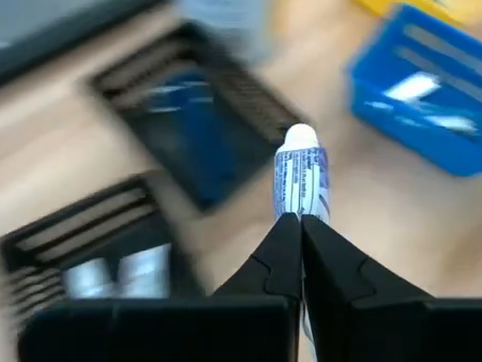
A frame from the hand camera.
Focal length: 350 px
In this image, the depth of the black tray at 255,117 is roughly 31.0 cm.
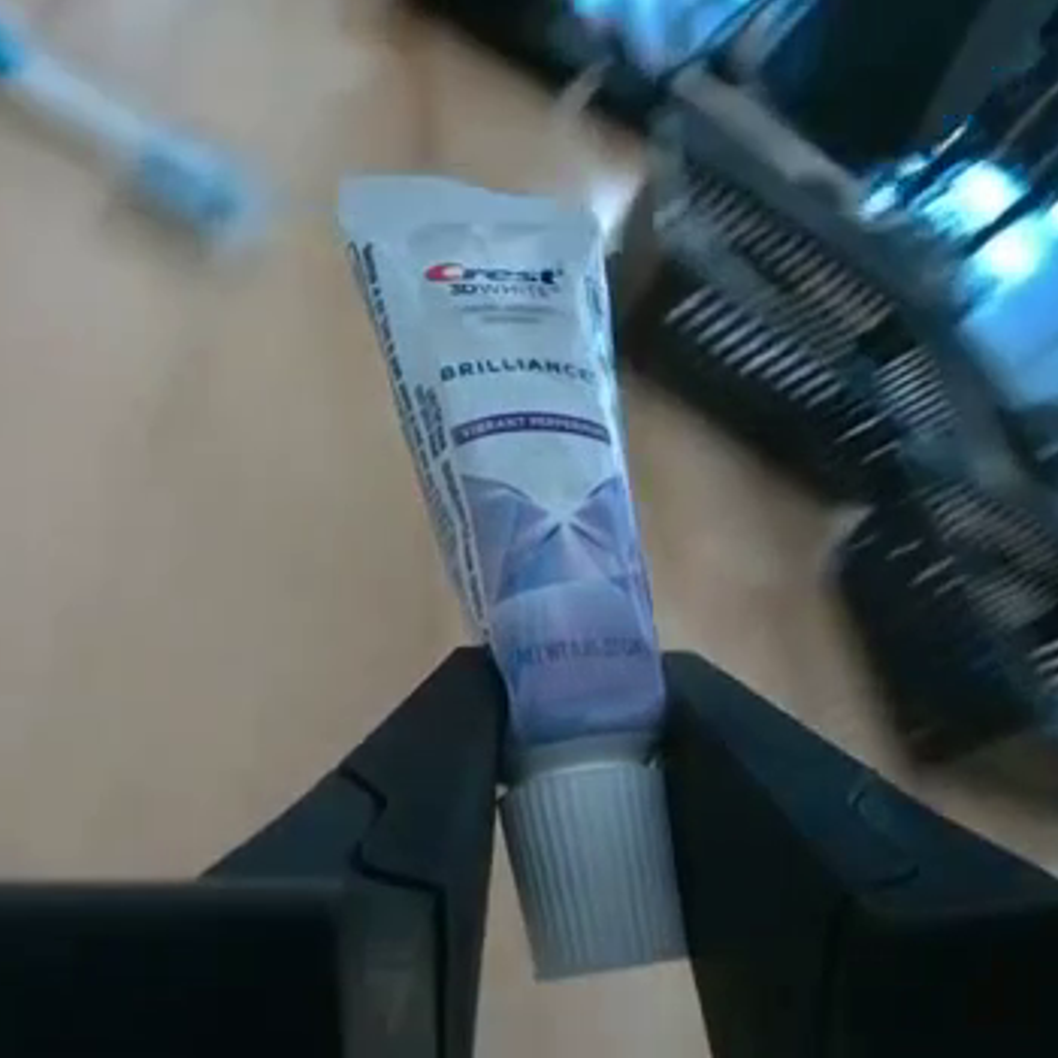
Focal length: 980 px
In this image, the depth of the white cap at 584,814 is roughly 9.1 cm.
